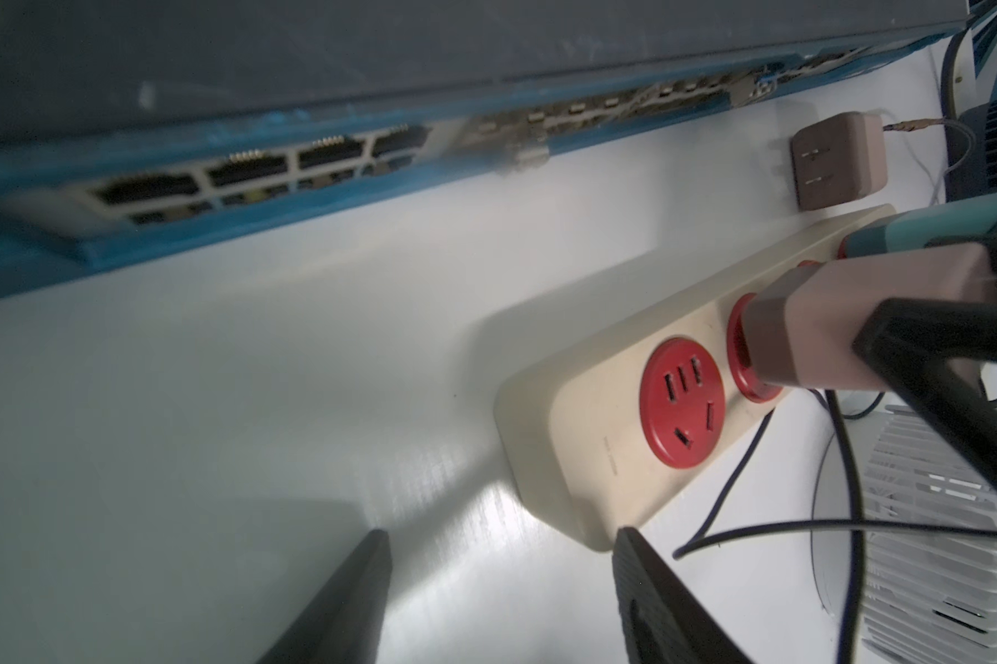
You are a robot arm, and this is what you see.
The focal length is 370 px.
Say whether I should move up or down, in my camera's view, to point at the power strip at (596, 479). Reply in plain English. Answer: The gripper should go up.
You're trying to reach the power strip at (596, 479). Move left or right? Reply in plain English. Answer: The power strip at (596, 479)? right.
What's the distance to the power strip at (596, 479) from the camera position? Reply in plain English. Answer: Roughly 3.9 inches from the viewpoint.
